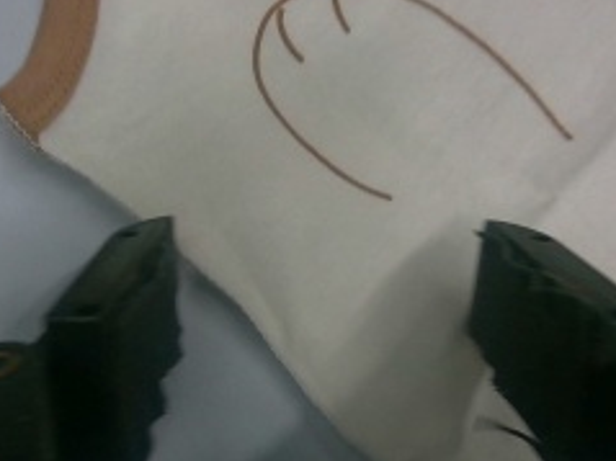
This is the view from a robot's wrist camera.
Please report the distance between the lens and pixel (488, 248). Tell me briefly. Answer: Close to 0.090 meters.
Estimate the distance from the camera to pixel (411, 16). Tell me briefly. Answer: About 0.135 meters.
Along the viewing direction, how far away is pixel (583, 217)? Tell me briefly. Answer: 0.120 meters or so.
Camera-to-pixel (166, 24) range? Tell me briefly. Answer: Close to 0.129 meters.
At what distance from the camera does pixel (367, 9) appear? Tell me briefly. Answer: 0.135 meters, roughly.
